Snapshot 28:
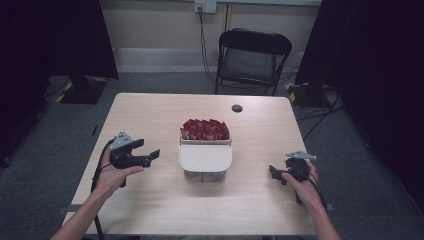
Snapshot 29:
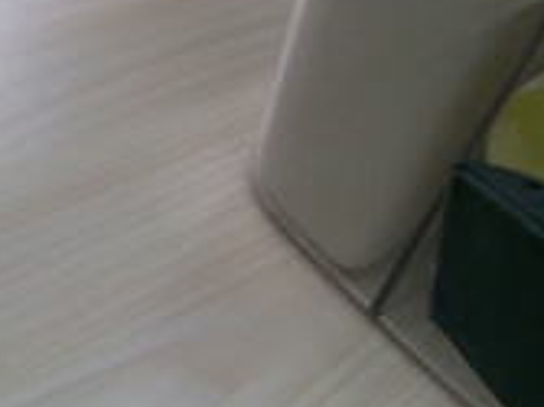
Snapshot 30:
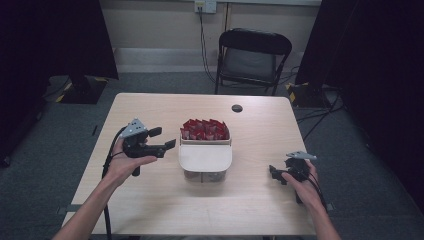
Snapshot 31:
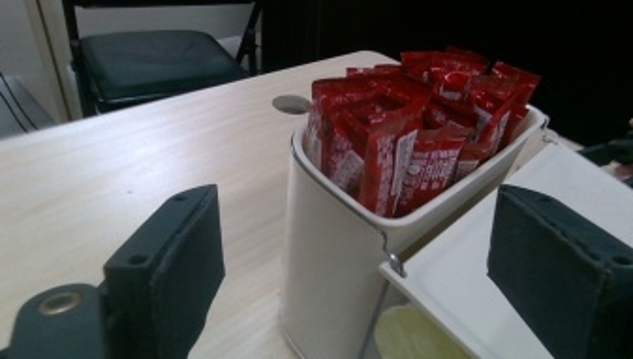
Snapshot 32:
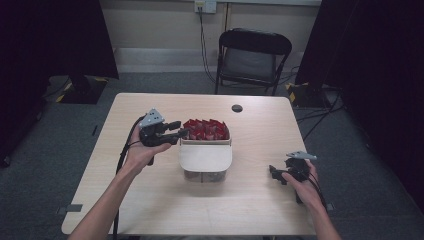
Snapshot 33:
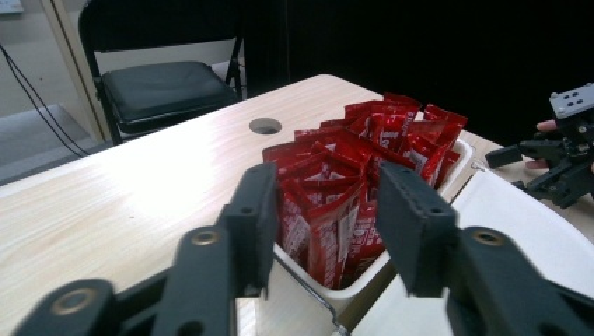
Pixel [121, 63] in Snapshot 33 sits 128.1 centimeters from the camera.
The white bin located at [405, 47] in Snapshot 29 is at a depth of 18.0 centimeters.
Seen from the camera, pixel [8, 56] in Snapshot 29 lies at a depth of 27.5 centimeters.
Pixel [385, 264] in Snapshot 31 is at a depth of 14.7 centimeters.
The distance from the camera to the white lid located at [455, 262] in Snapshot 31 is 15.6 centimeters.
